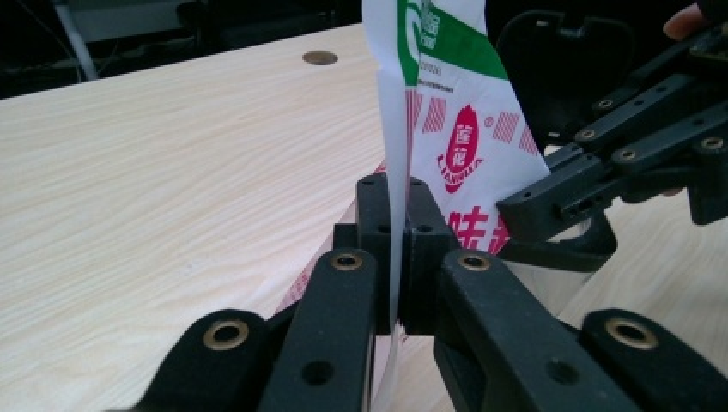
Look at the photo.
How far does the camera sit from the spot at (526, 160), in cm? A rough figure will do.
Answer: 14 cm.
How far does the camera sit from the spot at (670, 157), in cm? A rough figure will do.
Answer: 13 cm.
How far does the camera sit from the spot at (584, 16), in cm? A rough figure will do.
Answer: 20 cm.
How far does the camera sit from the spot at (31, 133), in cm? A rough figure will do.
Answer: 35 cm.
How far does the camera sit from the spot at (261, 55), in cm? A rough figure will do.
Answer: 52 cm.
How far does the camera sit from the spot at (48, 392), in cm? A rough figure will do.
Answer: 20 cm.
